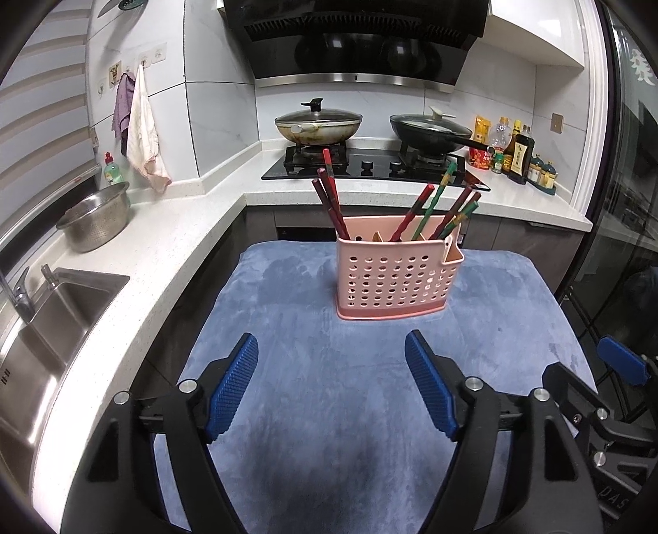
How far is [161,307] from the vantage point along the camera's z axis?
0.344 m

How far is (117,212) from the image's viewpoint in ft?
1.624

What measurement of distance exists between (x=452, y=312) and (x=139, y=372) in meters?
0.522

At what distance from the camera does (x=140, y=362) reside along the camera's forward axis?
27.9 centimetres

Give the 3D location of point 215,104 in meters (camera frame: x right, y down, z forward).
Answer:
(-0.381, -0.539, 0.652)

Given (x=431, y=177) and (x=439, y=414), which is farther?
(x=431, y=177)

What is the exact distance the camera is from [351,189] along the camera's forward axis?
0.665 m

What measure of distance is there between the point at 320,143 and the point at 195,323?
26.99 inches

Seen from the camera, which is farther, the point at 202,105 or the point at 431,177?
the point at 431,177

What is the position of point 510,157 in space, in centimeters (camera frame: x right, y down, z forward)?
(81.7, -49.6, 84.7)

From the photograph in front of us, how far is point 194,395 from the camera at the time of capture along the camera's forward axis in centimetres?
6.4

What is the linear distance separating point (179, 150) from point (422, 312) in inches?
29.85

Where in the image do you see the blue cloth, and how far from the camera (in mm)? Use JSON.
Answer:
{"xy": [288, 370], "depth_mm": 320}

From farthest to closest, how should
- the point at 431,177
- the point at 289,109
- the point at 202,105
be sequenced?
1. the point at 289,109
2. the point at 431,177
3. the point at 202,105

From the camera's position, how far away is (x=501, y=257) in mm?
504

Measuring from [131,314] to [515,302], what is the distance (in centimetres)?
68.5

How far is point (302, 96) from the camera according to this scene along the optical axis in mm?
974

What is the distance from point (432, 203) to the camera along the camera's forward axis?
332 mm
